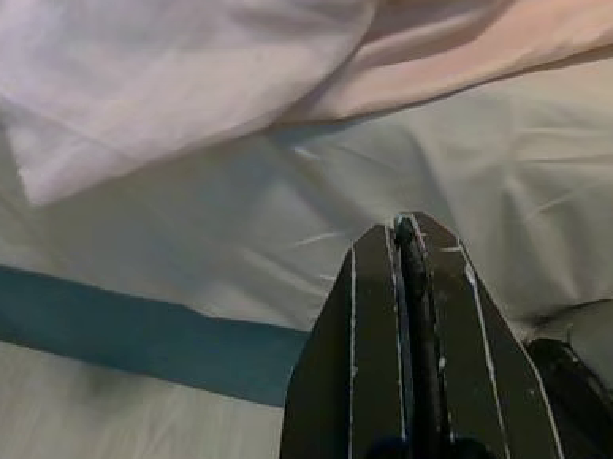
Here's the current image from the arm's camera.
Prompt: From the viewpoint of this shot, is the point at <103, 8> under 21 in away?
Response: yes

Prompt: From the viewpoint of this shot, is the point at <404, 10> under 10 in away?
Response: no

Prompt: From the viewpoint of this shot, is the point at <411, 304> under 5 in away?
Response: yes

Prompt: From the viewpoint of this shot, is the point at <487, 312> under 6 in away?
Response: yes

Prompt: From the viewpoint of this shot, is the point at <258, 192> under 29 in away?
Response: yes

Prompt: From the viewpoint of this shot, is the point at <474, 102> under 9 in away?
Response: no

